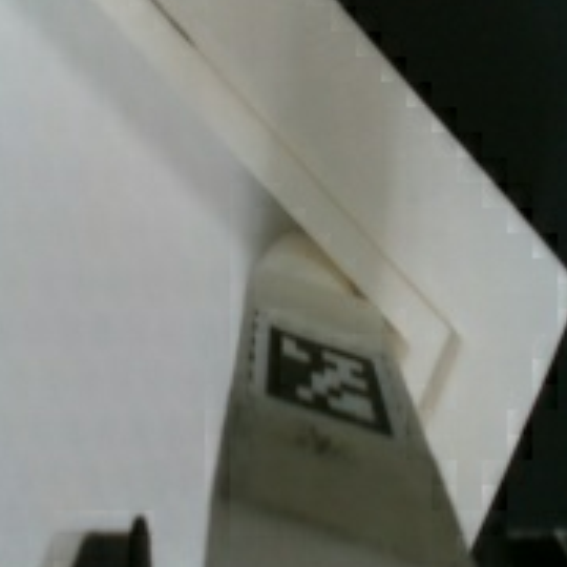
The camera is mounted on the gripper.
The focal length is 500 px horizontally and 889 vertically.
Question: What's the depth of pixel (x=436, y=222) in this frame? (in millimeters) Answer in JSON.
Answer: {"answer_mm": 112}

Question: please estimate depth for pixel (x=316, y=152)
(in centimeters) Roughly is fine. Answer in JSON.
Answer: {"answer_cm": 11}

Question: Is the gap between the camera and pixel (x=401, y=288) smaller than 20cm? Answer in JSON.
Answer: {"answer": true}

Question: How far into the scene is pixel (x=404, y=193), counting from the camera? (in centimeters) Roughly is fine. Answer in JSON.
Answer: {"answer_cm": 11}

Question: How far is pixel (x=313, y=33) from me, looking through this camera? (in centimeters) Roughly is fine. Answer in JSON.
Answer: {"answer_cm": 11}

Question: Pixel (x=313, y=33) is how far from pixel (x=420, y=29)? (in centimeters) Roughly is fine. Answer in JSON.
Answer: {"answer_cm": 4}

